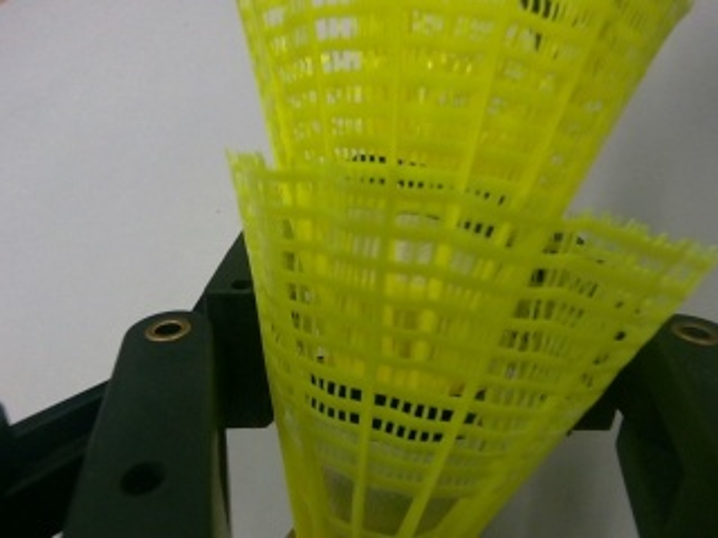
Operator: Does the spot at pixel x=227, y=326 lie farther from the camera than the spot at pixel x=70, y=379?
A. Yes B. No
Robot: B.
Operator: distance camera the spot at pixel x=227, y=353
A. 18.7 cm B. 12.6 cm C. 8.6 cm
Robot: C.
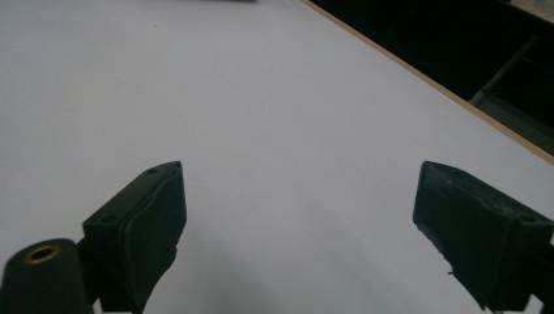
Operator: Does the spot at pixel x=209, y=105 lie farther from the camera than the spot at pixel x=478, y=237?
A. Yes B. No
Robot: A.
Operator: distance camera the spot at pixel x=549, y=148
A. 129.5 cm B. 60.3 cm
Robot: A.
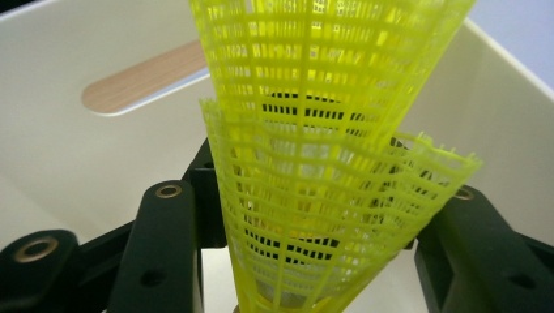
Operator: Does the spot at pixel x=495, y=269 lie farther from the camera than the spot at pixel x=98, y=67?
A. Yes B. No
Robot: B.
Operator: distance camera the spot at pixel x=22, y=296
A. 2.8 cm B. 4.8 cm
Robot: B.
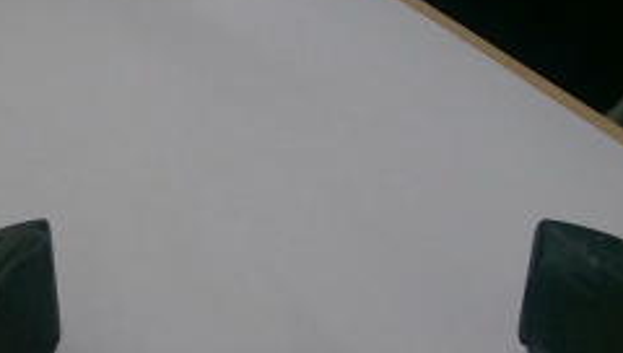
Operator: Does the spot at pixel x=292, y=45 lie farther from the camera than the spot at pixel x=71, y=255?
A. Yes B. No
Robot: A.
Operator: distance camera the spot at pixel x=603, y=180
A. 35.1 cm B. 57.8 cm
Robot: A.
